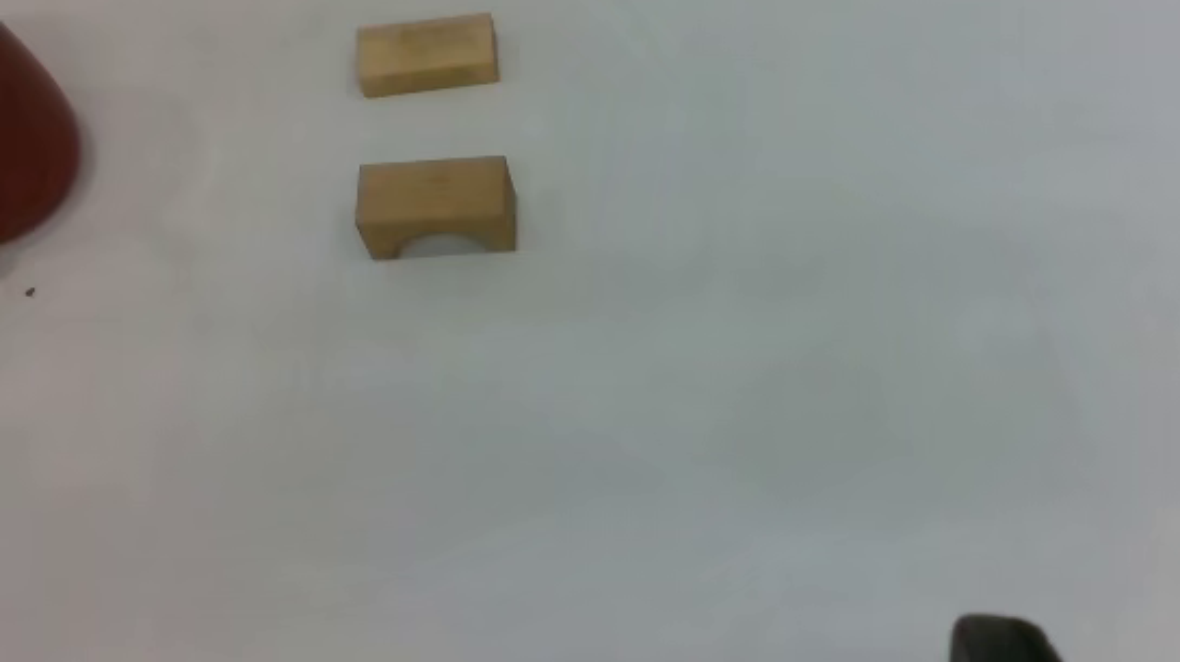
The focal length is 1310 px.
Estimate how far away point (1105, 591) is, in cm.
47.5
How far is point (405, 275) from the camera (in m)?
0.55
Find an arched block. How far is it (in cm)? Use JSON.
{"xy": [436, 206], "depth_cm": 53.5}
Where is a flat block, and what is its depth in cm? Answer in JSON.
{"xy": [427, 57], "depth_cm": 59.1}
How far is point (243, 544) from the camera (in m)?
0.49
